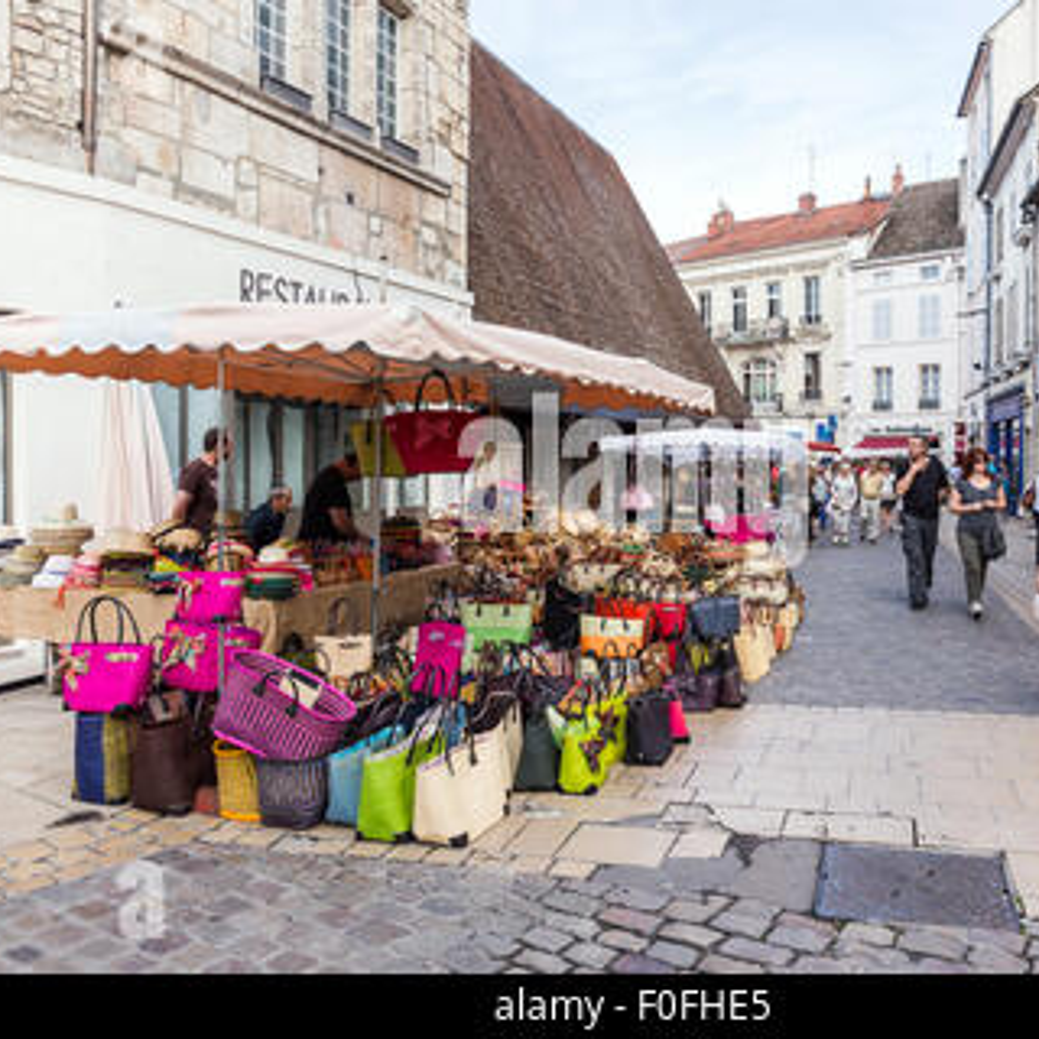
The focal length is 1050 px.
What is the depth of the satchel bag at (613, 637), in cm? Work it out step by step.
Opposite edges: (580, 635), (645, 640)
True size ≈ 41.1 cm
Size in pixels = √((645 − 580)² + (640 − 635)²) = 65 px
Depth = focal length × true size ÷ size in pixels = 1050 × 41.1 ÷ 65 = 663.9 cm
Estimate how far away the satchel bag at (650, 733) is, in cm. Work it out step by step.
Opposite edges: (652, 690), (650, 766)
True size ≈ 38.7 cm
Size in pixels = √((652 − 650)² + (766 − 690)²) = 76 px
Depth = focal length × true size ÷ size in pixels = 1050 × 38.7 ÷ 76 = 534.7 cm
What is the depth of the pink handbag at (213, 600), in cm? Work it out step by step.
Opposite edges: (176, 597), (243, 597)
True size ≈ 34.7 cm
Size in pixels = 243 − 176 = 67 px
Depth = focal length × true size ÷ size in pixels = 1050 × 34.7 ÷ 67 = 543.8 cm
